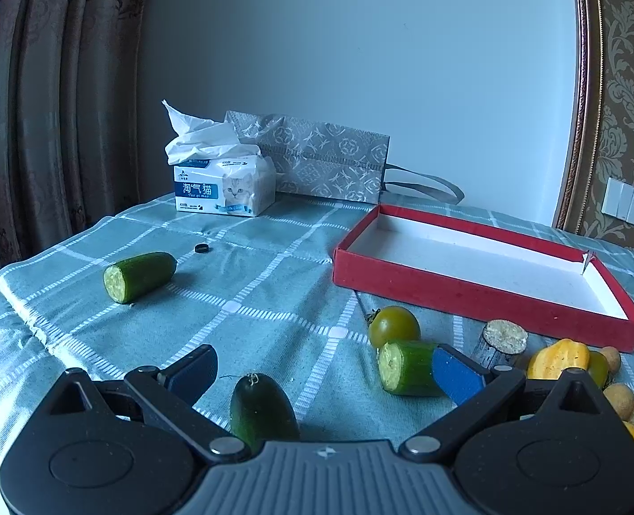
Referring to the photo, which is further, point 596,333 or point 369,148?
point 369,148

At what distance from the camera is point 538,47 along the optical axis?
1.824 ft

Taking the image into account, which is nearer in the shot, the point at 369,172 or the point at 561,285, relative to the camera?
the point at 561,285

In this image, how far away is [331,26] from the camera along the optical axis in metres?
0.702

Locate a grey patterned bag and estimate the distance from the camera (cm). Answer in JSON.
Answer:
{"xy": [325, 162], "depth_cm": 54.0}

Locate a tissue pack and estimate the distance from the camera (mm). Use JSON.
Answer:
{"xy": [222, 184], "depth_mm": 437}

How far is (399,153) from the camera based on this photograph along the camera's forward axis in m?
0.779

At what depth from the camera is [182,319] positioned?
0.782 feet

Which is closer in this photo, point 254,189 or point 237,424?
point 237,424

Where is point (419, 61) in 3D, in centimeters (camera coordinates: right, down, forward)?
(24.2, -47.4, 67.7)

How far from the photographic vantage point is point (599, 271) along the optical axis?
0.313m

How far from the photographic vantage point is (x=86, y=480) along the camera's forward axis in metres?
0.040

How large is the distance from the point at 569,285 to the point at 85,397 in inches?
17.98

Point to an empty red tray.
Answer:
[472,282]

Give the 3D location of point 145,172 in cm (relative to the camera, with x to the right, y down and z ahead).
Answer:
(-58.4, -29.2, 100.8)

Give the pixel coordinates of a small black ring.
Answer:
[201, 247]

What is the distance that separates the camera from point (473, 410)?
0.068 meters

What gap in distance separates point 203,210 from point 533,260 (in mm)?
465

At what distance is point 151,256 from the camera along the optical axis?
27.0 cm

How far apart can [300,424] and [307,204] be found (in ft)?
1.331

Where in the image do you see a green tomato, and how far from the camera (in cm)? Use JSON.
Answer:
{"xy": [394, 325], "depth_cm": 20.4}

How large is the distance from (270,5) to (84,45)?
520 mm
